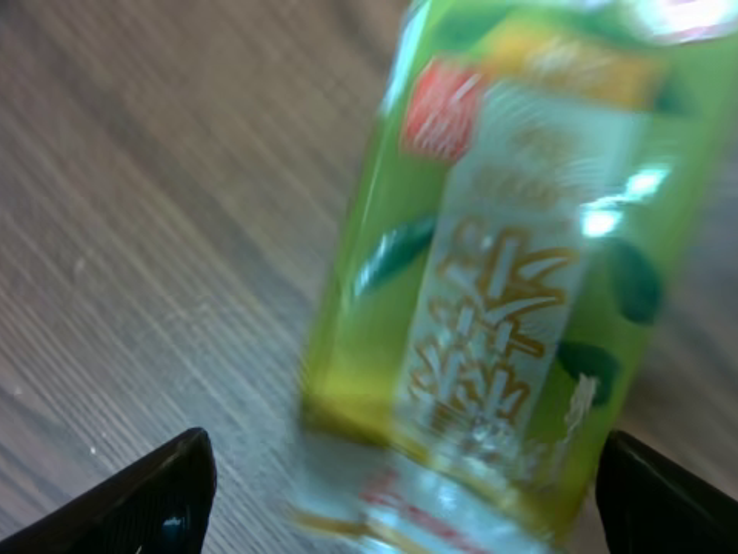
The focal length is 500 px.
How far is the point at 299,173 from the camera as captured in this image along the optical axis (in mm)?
135

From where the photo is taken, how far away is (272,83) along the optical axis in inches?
5.29

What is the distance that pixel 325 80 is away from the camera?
0.427 ft

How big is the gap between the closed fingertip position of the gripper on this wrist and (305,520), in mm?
67

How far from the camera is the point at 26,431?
0.563ft

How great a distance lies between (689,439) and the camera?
11.3 cm

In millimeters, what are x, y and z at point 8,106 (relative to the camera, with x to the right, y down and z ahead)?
(-111, -52, 160)

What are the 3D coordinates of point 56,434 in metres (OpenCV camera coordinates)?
(-0.102, 0.051, 0.168)

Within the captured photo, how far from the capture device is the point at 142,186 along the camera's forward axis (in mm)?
149

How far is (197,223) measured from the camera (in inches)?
5.72

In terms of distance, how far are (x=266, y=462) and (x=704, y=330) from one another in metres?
0.121

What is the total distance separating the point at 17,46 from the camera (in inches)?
6.16

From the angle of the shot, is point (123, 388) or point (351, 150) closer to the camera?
point (351, 150)

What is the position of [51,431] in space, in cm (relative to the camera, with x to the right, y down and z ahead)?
(-10.3, 5.0, 16.9)

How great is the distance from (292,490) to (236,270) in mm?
65

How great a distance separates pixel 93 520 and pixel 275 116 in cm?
10.3

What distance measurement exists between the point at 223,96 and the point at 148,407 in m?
0.095

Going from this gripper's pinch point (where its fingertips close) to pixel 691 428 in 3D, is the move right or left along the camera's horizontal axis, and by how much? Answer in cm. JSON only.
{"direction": "right", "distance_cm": 7.0}

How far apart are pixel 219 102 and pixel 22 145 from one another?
0.069 m

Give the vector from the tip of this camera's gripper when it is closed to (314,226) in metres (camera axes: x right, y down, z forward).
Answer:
(-0.021, -0.048, 0.041)

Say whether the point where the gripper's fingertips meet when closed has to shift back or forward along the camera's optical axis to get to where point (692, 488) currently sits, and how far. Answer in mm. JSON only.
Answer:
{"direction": "back", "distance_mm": 28}

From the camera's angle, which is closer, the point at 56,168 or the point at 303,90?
the point at 303,90

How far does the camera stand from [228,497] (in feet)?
0.499

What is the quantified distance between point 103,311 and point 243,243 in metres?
0.053

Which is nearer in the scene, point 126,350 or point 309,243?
point 309,243
